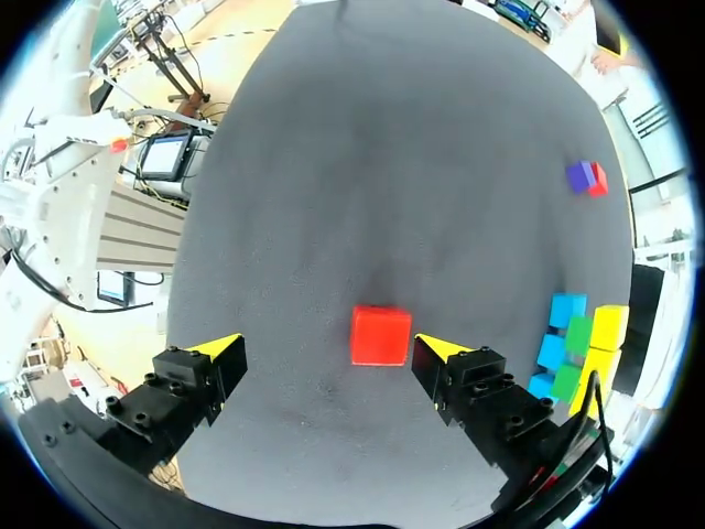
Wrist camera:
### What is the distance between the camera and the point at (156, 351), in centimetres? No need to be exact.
The camera is 87 cm from the point at (156, 351).

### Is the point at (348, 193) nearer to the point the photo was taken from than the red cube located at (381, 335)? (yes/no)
No.

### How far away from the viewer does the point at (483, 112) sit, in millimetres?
Estimated at 158 mm.

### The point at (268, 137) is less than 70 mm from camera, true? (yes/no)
No.

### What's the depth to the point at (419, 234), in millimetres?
Close to 151 mm.

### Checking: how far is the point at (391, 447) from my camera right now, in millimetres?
Estimated at 138 mm.

